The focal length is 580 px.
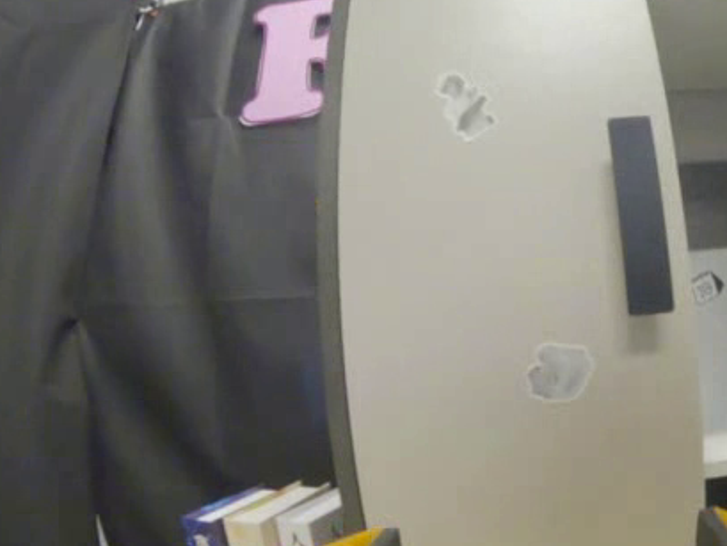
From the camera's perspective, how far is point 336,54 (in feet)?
1.50

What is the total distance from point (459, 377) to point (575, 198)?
0.555ft

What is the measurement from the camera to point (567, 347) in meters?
0.37

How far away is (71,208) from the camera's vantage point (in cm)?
80.0

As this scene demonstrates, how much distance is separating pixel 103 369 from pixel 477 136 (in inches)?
28.02

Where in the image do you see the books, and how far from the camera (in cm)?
(258, 530), 52.8 cm

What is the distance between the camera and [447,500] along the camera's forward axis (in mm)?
397

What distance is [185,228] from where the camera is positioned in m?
0.82

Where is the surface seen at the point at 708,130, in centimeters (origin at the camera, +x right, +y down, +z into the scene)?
(45.7, -22.4, 64.3)

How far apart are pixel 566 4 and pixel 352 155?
0.739 feet

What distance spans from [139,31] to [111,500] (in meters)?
0.89

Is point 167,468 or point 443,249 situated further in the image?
point 167,468

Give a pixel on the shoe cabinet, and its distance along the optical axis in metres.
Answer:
(507, 280), 0.392 metres

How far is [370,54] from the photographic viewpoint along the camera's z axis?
0.45 m

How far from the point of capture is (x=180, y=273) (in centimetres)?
81.5

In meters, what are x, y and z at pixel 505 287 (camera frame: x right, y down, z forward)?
(0.100, 0.012, 0.392)

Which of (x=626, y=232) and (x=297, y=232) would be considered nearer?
(x=626, y=232)

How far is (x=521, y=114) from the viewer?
0.40 meters

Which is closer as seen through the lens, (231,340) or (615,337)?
(615,337)
